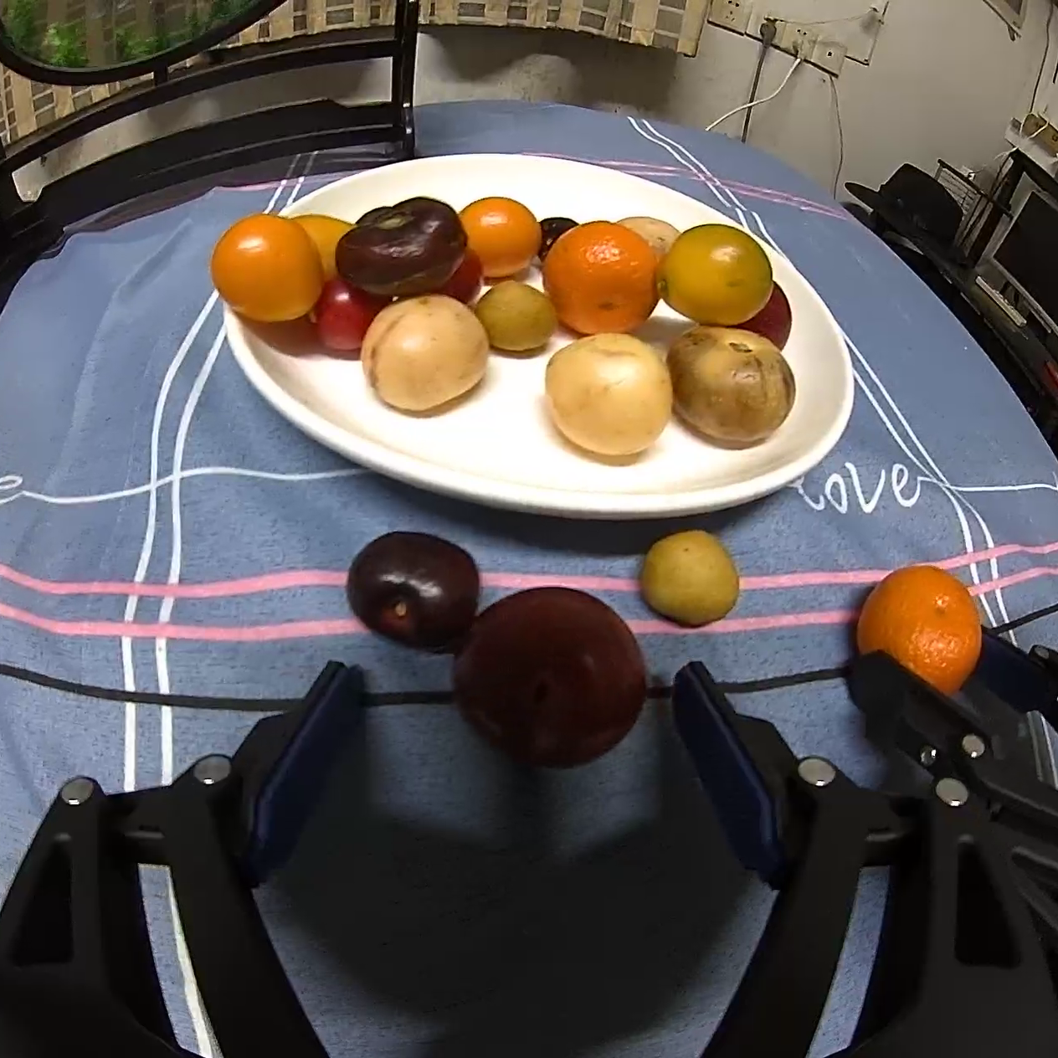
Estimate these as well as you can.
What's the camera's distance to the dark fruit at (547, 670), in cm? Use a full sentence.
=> Measured from the camera, the dark fruit at (547, 670) is 9.5 centimetres away.
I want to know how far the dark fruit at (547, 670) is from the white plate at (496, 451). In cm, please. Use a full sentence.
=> In the real scene, the dark fruit at (547, 670) and the white plate at (496, 451) are separated by 8.1 centimetres, point to point.
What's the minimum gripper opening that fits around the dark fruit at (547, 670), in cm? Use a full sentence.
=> The width across the dark fruit at (547, 670) works out to 3.8 centimetres.
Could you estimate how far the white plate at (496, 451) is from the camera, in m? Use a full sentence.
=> In camera coordinates, the white plate at (496, 451) has a depth of 0.157 metres.
